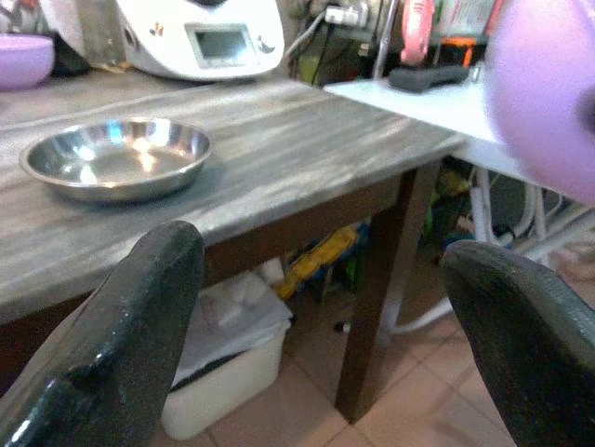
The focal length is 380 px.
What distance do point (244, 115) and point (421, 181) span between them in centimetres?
26.3

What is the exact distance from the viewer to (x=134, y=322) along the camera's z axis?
61mm

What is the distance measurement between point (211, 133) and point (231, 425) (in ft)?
2.322

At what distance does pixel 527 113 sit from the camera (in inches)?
6.98

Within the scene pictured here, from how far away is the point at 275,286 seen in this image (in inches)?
38.61

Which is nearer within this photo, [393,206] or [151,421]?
[151,421]

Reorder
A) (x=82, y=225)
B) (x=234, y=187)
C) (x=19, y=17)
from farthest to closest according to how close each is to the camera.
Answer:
(x=19, y=17) → (x=234, y=187) → (x=82, y=225)

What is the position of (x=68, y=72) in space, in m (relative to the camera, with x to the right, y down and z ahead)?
(-0.407, -0.259, 0.640)

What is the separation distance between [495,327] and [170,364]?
0.069 meters

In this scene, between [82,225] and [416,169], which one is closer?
[82,225]

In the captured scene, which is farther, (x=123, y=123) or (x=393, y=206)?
(x=393, y=206)

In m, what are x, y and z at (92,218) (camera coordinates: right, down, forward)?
(-0.164, -0.003, 0.289)

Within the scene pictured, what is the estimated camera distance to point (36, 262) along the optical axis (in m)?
0.247

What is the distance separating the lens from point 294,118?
518mm

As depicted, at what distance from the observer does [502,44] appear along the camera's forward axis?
183 mm

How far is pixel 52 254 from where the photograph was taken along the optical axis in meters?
0.253

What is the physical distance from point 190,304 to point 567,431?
7.8 cm

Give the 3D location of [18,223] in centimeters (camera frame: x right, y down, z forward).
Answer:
(-21.5, 0.1, 27.9)

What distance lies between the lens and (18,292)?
22.4cm

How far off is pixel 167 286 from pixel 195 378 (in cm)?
73.4

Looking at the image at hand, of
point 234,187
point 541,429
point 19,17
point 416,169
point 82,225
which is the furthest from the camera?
point 19,17

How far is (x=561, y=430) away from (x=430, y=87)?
801 mm

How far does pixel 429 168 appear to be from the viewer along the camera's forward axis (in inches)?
20.73
